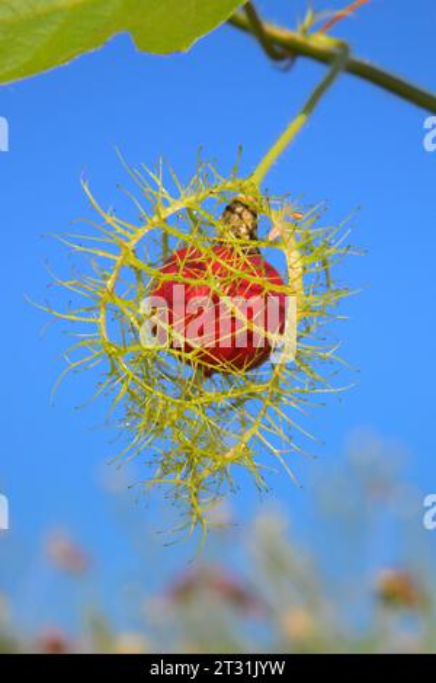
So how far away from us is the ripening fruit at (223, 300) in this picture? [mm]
231 millimeters
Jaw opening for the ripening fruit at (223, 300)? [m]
0.020 meters
